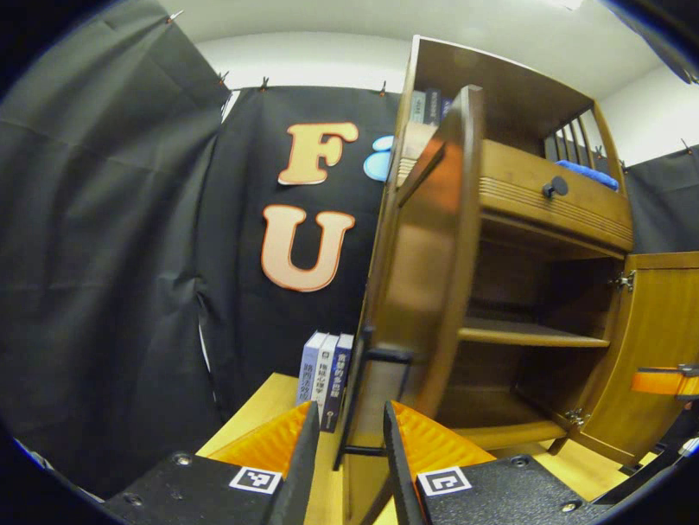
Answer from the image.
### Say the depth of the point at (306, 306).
Approx. 82.6 centimetres

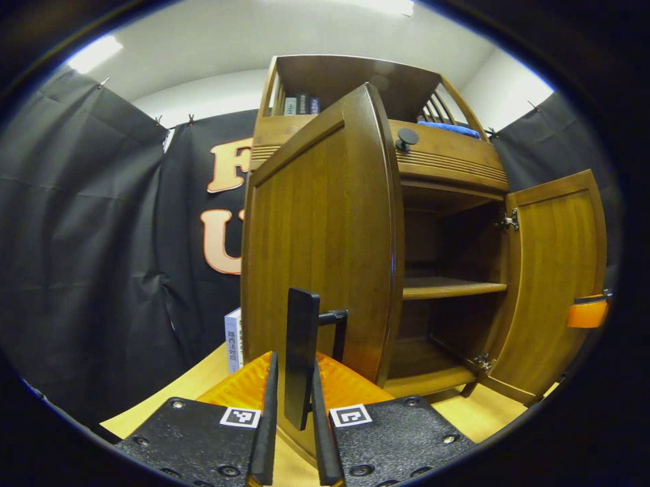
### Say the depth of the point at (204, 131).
Approx. 69.5 centimetres

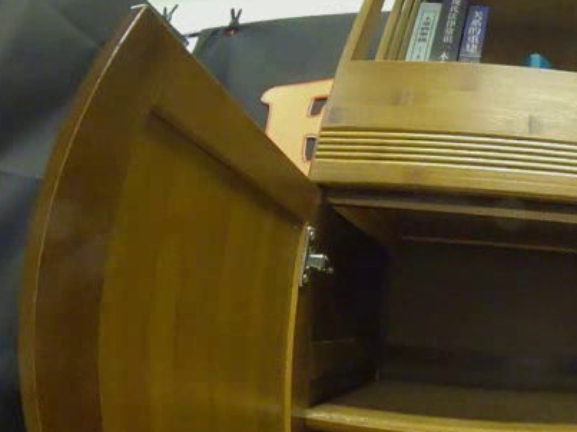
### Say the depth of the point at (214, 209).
Approx. 27.4 centimetres

